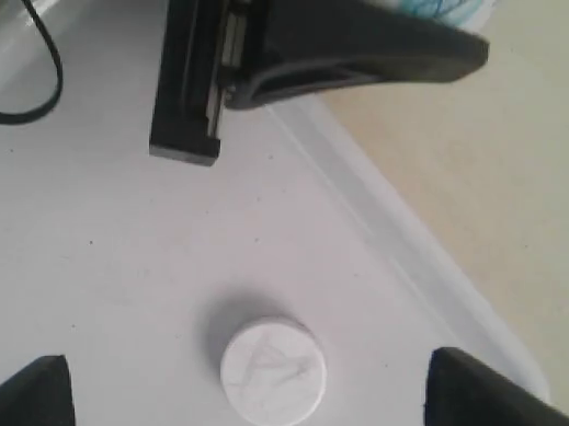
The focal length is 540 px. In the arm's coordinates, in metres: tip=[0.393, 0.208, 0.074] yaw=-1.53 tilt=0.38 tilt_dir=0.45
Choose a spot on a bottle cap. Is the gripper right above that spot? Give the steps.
Bottle cap: pixel (272, 371)
Where the gripper would land: (277, 331)
Error right in the image ≈ -0.001 m
Error up in the image ≈ -0.015 m
Image right, in the arm's axes = (cos(yaw), sin(yaw)) = (cos(-1.53), sin(-1.53)) = (0.041, -0.999)
Image up, in the arm's axes = (-sin(yaw), cos(yaw)) = (0.999, 0.041)
Move = error right × image right + error up × image up = -0.001 × (0.041, -0.999) + (-0.015) × (0.999, 0.041) = (-0.015, 0.000) m
New position = tip + move = (0.393, 0.208) + (-0.015, 0.000) = (0.378, 0.208) m
Length of the move = √((-0.015)² + 0.000²) = 0.015 m
Lined up (within 0.02 m)? 0.015 < 0.02, so yes
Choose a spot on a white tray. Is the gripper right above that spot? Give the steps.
White tray: pixel (102, 274)
Where the gripper would land: (277, 331)
Error right in the image ≈ -0.071 m
Error up in the image ≈ 0.019 m
Image right, in the arm's axes = (cos(yaw), sin(yaw)) = (cos(-1.53), sin(-1.53)) = (0.041, -0.999)
Image up, in the arm's axes = (-sin(yaw), cos(yaw)) = (0.999, 0.041)
Move = error right × image right + error up × image up = -0.071 × (0.041, -0.999) + 0.019 × (0.999, 0.041) = (0.016, 0.072) m
New position = tip + move = (0.393, 0.208) + (0.016, 0.072) = (0.409, 0.280) m
Length of the move = √(0.016² + 0.072²) = 0.074 m
Lined up (within 0.02 m)? 0.074 ≥ 0.02, so no
